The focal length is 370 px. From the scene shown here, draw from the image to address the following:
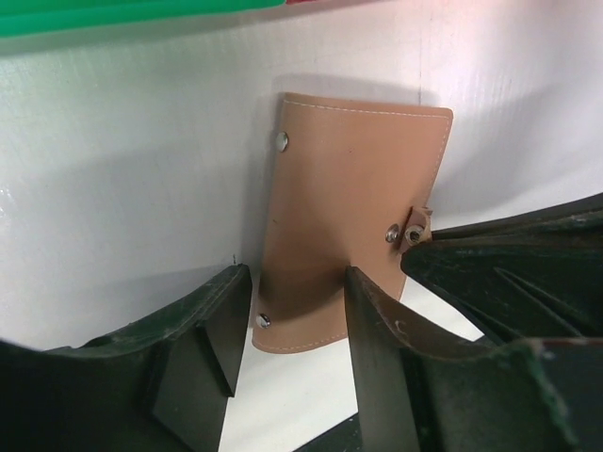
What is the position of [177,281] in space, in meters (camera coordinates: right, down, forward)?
(-0.048, 0.019, 0.139)

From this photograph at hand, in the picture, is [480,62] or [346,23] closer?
[346,23]

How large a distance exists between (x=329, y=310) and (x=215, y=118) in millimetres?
93

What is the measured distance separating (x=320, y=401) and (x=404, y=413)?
173 millimetres

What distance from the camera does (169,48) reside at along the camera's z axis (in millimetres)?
106

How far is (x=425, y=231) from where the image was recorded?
6.05 inches

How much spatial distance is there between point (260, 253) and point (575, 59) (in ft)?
0.64

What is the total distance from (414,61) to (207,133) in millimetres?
88

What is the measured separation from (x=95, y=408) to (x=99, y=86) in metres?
0.09

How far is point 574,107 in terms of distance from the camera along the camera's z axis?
0.21 m

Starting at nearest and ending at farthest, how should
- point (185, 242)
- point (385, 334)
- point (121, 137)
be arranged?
1. point (385, 334)
2. point (121, 137)
3. point (185, 242)

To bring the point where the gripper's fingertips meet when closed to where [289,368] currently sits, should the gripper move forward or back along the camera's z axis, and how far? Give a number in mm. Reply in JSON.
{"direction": "forward", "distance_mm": 42}

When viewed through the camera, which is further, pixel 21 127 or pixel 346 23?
pixel 346 23

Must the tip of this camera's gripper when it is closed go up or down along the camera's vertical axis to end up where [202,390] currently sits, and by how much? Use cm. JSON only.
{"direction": "down", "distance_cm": 2.1}

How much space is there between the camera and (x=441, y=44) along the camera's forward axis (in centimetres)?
15.0

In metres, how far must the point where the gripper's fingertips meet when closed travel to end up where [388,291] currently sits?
0.05

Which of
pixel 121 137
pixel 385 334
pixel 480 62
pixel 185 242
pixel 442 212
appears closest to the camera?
pixel 385 334

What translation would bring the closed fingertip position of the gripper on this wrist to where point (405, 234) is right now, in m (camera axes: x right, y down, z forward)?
(0.048, -0.014, 0.010)

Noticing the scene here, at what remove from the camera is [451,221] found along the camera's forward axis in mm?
202

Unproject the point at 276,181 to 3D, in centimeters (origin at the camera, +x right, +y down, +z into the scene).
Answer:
(-1.0, -1.8, 13.4)

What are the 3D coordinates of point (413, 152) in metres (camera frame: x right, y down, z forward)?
(0.042, -0.031, 0.145)

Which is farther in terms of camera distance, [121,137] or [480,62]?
[480,62]

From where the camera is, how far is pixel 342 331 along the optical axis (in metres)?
0.17

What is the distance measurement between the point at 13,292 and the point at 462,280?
0.16 m

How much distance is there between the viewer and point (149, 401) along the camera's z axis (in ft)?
0.20

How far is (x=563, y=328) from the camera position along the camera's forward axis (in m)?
0.13

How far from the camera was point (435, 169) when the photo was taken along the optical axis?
15.9 centimetres
